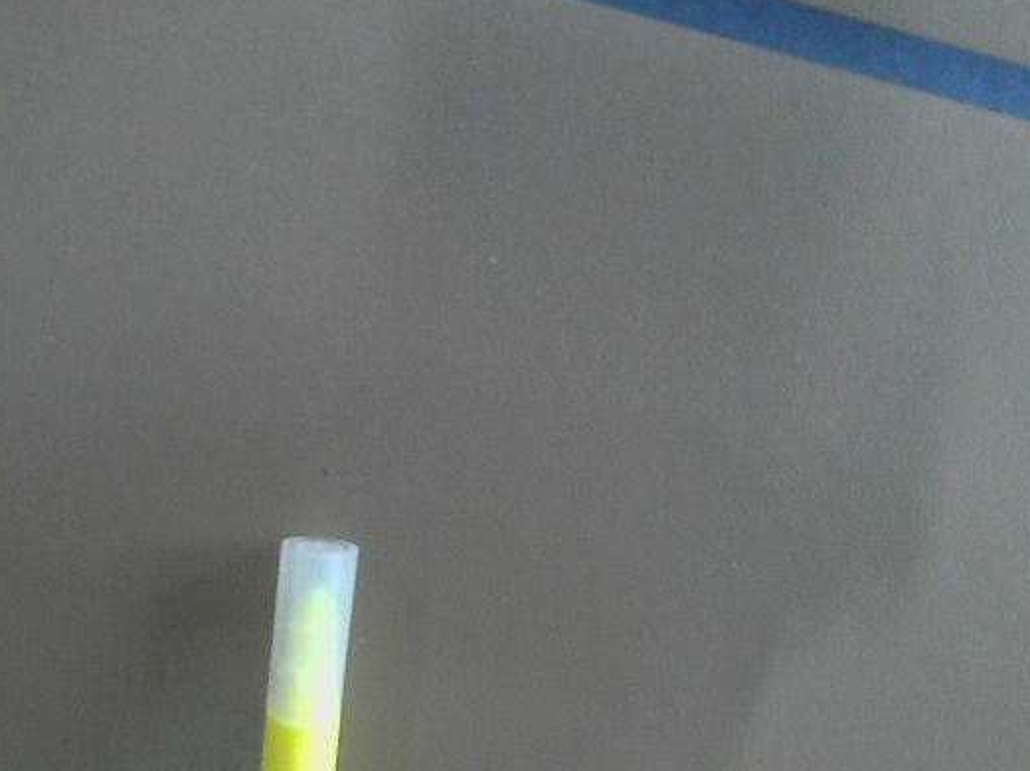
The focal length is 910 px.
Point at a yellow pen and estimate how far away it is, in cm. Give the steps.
Pixel: (315, 566)
Endpoints: (264, 737), (337, 744)
Apparent size = √((337 - 264)² + (744 - 737)²) = 73 px
Real size ≈ 1.5 cm
Depth = focal length · real size / apparent size = 910 · 1.5 / 73 = 18.7 cm
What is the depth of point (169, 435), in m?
0.188
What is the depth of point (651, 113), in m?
0.185
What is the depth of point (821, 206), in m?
0.189
